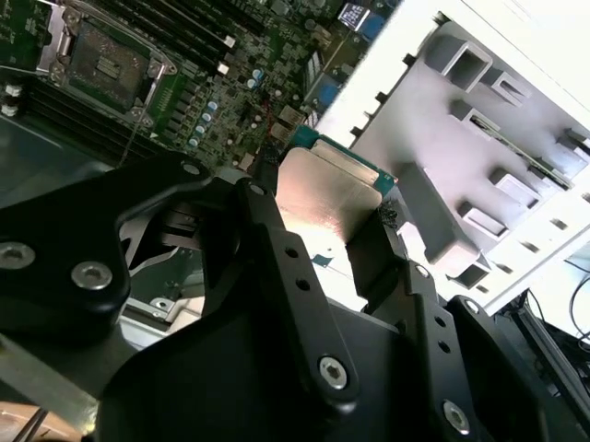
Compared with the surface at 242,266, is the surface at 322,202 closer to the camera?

no

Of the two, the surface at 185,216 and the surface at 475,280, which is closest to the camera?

the surface at 185,216

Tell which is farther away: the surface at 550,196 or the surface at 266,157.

the surface at 550,196

